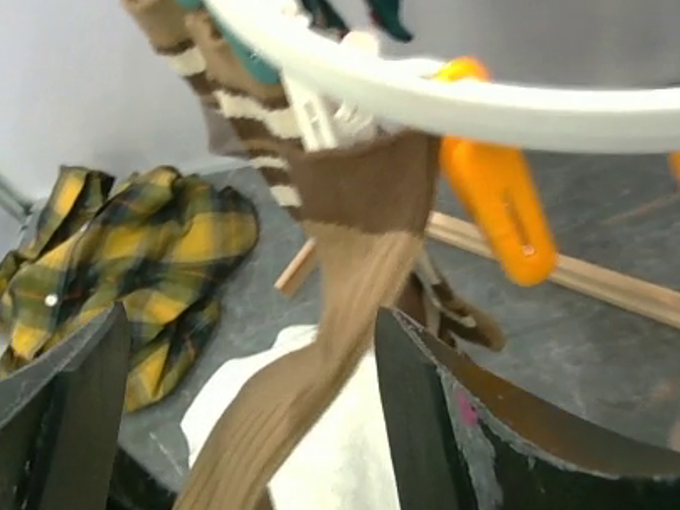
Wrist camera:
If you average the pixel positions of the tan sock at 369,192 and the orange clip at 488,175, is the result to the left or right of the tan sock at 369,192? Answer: Right
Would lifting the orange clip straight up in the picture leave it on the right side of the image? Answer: Yes
